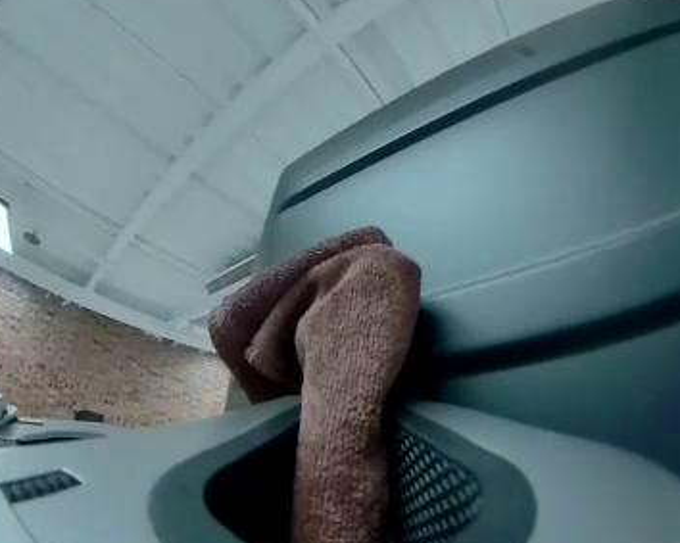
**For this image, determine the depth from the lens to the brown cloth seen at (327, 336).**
Its depth is about 9.5 cm.

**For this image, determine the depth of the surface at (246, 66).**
Its depth is about 119.4 cm.

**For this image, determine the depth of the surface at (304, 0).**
Its depth is about 93.3 cm.

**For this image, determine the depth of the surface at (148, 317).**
Its depth is about 370.1 cm.

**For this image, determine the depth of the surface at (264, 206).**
Its depth is about 208.4 cm.

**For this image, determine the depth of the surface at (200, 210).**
Its depth is about 213.1 cm.

